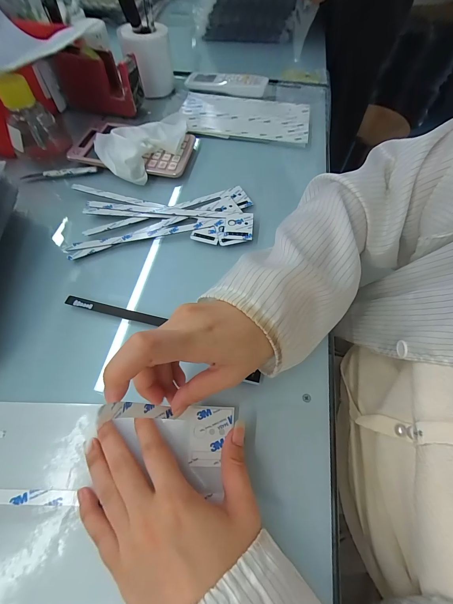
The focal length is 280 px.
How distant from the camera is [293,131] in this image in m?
0.476

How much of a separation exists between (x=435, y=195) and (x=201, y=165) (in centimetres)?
60.5

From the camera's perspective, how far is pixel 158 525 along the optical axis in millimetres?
174

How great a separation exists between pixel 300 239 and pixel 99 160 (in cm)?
33.8

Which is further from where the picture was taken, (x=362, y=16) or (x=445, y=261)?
(x=362, y=16)

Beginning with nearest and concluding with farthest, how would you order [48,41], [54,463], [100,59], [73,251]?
[54,463], [73,251], [100,59], [48,41]

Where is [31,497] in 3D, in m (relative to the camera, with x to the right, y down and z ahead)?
(-0.152, 0.153, 0.216)

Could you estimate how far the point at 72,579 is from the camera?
191mm

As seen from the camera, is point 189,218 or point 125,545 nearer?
point 125,545

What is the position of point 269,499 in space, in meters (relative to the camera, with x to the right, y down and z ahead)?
(0.036, 0.165, 0.232)

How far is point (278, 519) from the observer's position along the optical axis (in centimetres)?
22.2

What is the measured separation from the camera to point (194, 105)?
0.524 m

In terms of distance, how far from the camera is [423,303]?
10.00 inches

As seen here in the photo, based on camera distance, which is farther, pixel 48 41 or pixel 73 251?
pixel 48 41

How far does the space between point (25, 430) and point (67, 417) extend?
35 mm

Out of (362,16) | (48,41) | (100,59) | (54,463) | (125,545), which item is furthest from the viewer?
(362,16)

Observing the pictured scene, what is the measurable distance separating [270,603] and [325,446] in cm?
13.0

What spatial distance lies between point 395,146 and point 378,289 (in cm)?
15.7

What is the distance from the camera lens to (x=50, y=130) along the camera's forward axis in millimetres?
434

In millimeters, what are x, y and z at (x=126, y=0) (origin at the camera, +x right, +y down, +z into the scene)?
(-164, -495, 453)

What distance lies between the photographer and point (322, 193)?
0.299 m

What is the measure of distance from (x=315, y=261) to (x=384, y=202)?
116 millimetres

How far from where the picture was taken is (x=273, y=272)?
8.43 inches
